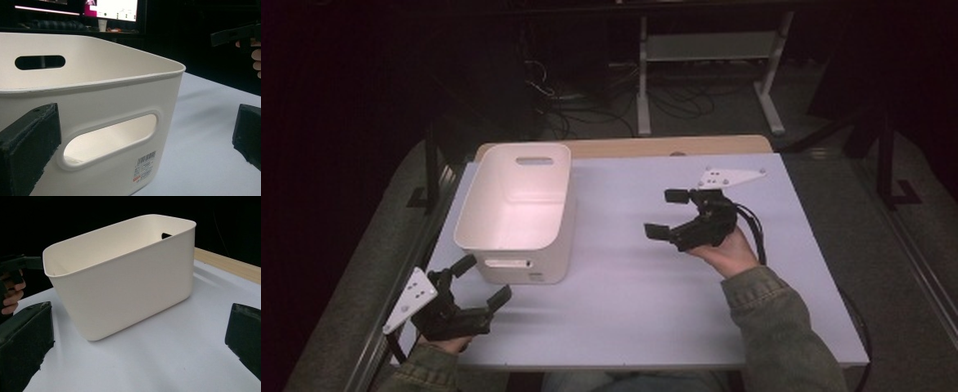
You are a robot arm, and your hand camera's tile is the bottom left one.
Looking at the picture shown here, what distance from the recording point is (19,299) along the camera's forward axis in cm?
36.3

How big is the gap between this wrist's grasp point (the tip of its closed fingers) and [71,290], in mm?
157

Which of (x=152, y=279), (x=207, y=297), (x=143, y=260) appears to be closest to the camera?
(x=143, y=260)

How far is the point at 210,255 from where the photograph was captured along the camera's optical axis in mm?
557

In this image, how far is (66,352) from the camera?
1.036 feet

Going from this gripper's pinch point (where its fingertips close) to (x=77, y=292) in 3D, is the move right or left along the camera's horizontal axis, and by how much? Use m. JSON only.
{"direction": "left", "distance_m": 0.079}

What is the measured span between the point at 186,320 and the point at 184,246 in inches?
5.09

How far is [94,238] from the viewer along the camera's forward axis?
0.403m

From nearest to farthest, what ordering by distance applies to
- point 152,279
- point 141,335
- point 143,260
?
1. point 143,260
2. point 152,279
3. point 141,335

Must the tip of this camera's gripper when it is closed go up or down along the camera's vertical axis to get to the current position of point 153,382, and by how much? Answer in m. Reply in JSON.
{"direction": "down", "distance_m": 0.115}

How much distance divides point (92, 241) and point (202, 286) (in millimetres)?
268

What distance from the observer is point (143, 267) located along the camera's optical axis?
275 mm

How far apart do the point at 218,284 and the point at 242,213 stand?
40.66 inches

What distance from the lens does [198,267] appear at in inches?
18.43

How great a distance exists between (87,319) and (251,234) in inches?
51.12

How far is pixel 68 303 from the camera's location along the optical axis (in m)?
0.258

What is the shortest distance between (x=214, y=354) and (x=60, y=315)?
323 mm

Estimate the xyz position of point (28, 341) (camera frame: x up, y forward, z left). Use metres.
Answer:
(-0.018, 0.066, 0.040)

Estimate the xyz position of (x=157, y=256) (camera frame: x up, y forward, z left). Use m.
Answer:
(0.057, 0.276, -0.041)

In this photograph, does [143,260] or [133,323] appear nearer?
[143,260]

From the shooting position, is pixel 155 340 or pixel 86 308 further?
pixel 155 340

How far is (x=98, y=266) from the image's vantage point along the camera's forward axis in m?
0.241

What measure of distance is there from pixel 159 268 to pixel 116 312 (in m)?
0.101

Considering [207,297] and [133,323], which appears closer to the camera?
[133,323]

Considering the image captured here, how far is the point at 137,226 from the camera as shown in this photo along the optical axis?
43.4cm

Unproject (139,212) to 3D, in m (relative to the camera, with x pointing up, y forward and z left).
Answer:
(0.419, 0.914, -0.043)

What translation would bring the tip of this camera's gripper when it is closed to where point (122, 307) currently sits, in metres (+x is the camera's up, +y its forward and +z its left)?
(-0.016, 0.184, 0.016)
